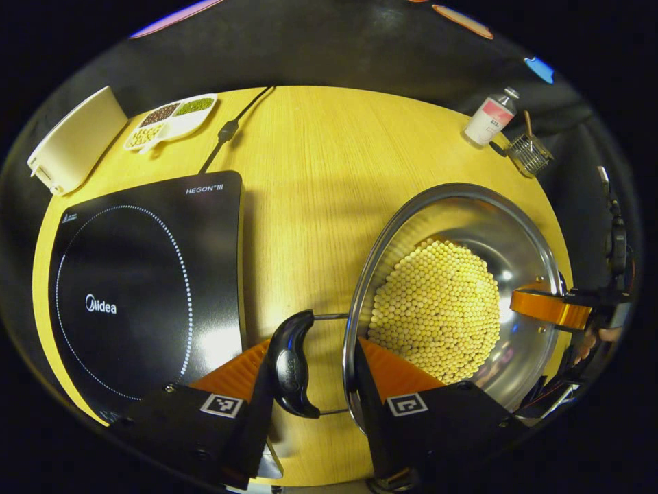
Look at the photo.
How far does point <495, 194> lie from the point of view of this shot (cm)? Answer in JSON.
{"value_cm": 15.5}
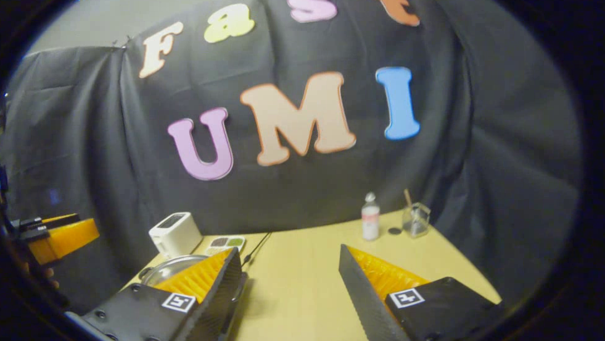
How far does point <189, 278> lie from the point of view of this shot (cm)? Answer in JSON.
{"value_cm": 8.3}
